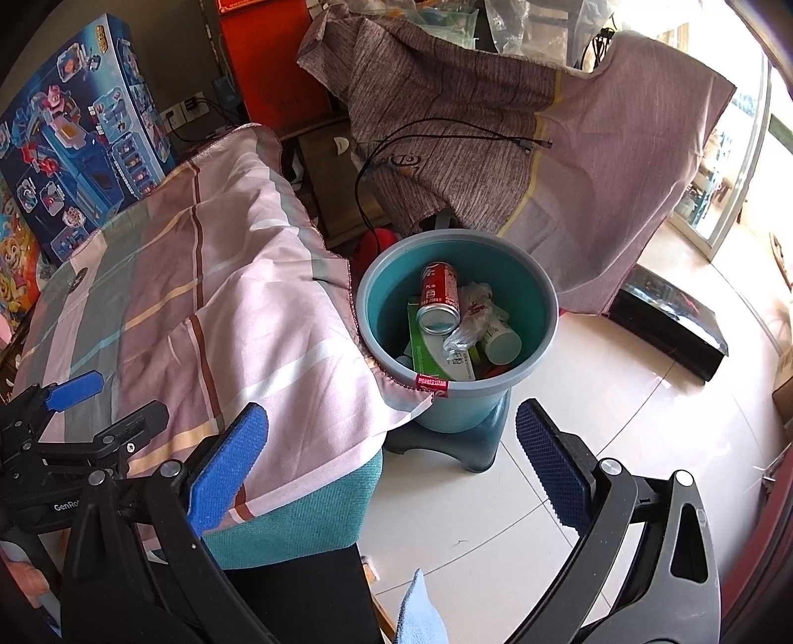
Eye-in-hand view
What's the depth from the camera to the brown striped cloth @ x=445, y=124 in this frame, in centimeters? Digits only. 46.5
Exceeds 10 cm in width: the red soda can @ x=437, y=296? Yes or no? no
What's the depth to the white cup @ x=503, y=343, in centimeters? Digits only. 37.0
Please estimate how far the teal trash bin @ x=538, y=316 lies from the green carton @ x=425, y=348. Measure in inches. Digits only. 5.8
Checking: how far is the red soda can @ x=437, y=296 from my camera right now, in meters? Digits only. 0.367
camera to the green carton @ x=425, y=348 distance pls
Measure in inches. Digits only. 15.1
